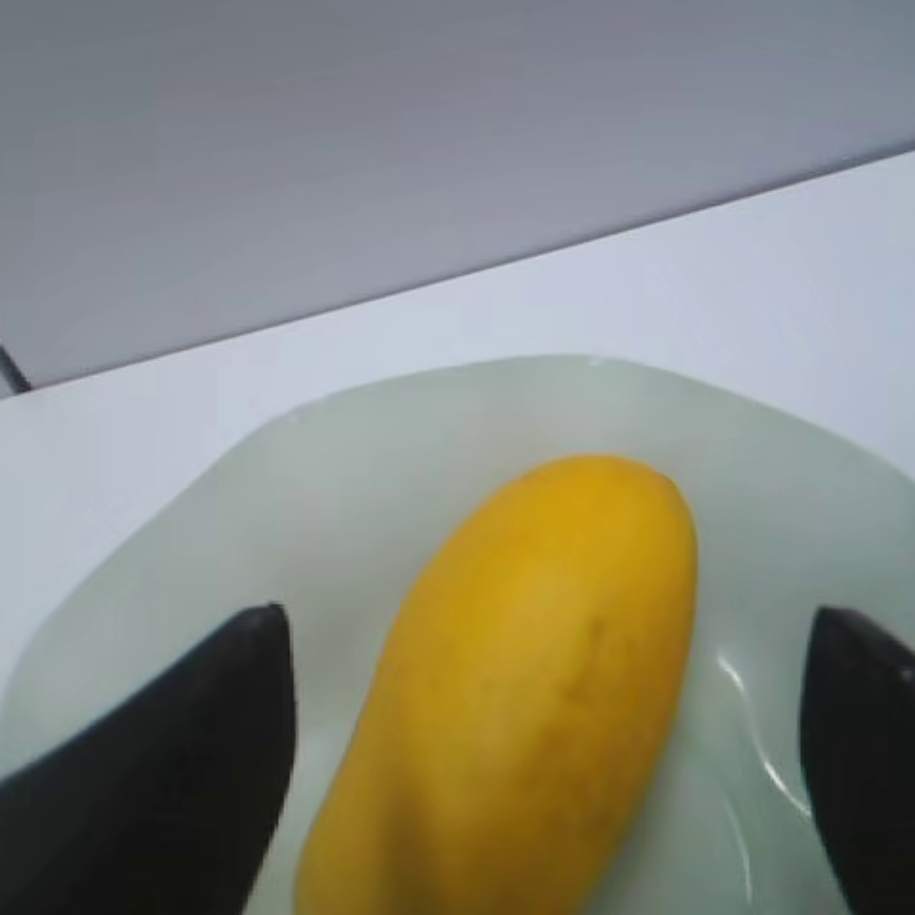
Looking at the gripper, you'd find the plate at (x=328, y=506) off to the left in this shot.
Since the plate at (x=328, y=506) won't move, the mango at (x=487, y=792) must go to the left in the image to meet it.
In image terms, the vertical direction the mango at (x=487, y=792) must move to reach the plate at (x=328, y=506) is up.
